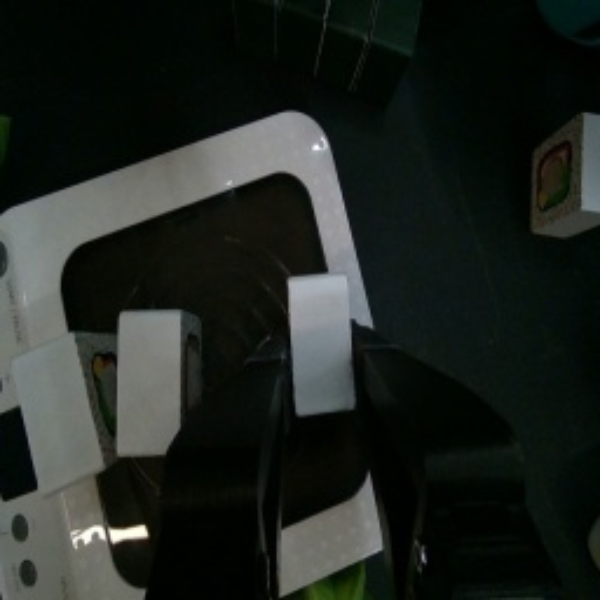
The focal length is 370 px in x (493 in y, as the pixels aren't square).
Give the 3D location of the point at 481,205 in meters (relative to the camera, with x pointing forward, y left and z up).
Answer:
(0.202, -0.100, 0.040)

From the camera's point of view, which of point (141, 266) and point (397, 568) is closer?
point (397, 568)

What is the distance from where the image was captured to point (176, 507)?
0.07m

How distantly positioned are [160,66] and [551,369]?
0.24 meters

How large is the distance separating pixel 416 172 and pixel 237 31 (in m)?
0.11

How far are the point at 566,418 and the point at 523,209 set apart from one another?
8.7 cm

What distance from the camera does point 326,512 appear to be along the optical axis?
17.3 centimetres

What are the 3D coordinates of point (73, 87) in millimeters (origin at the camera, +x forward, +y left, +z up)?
(195, 121, 86)

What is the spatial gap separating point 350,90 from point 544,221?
4.63 inches

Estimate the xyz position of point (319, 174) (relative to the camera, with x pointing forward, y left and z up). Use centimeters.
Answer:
(18.2, -1.0, 4.7)

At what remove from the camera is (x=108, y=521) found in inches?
6.71

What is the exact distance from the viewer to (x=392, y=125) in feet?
0.66

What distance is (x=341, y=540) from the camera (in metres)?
0.17

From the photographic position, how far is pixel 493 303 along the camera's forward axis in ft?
0.65

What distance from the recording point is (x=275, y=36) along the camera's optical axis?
18.6 cm

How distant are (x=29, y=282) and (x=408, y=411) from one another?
0.18m

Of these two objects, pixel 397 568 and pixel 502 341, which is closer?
pixel 397 568

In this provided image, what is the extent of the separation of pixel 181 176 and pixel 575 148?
0.20 metres

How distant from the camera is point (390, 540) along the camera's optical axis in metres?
0.10

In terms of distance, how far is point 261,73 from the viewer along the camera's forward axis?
0.20m
